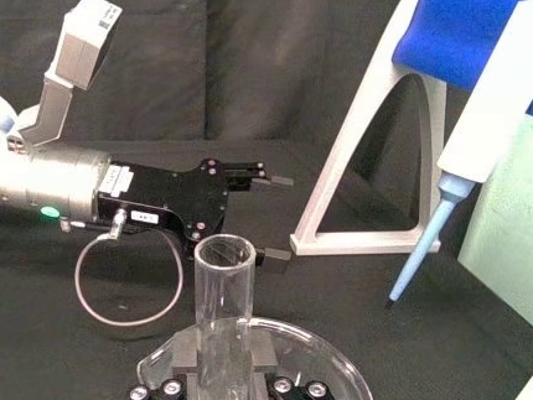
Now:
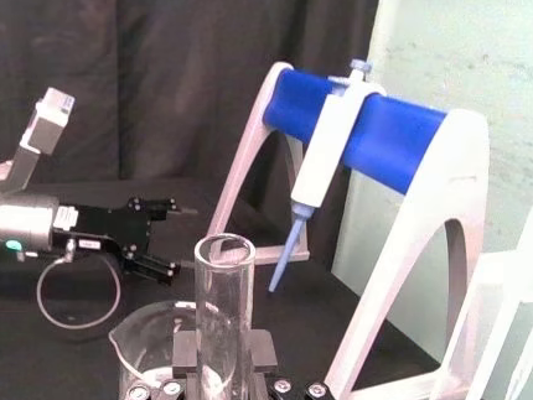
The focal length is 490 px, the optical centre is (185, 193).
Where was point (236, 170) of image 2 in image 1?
[348, 129]
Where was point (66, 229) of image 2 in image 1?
[115, 195]
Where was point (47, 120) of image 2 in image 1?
[78, 38]
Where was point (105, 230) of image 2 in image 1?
[166, 201]
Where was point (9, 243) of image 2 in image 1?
[44, 209]
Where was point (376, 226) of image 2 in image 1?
[526, 212]
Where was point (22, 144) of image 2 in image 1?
[50, 74]
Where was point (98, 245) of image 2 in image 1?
[156, 219]
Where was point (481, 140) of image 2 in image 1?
out of view
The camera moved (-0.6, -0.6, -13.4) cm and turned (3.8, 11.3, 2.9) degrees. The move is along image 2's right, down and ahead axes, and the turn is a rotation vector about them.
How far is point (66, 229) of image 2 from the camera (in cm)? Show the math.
Same point in image 1: (115, 195)
Lens distortion: small
Corrected for the turn = (115, 195) rotated by (-3.8, -11.3, -2.9) degrees = (13, 235)
Parallax in x = 13 − 66 = -53 px
Pixels from centre = 13 − 185 = -172 px
Depth = (focal length × move right − pixels from centre × move ahead) ÷ parallax = (490 × (-0.6) − (-172) × (-13.4)) ÷ (-53) = (-294 − 2304.8) ÷ (-53) = -2598.8 ÷ (-53) = 49.0 cm
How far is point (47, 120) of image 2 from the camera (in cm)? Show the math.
Same point in image 1: (78, 38)
Lens distortion: small
Corrected for the turn = (78, 38) rotated by (-3.8, -11.3, -2.9) degrees = (-34, 72)
Parallax in x = -34 − 47 = -81 px
Pixels from centre = -34 − 185 = -219 px
Depth = (focal length × move right − pixels from centre × move ahead) ÷ parallax = (490 × (-0.6) − (-219) × (-13.4)) ÷ (-81) = (-294 − 2934.6) ÷ (-81) = -3228.6 ÷ (-81) = 39.9 cm
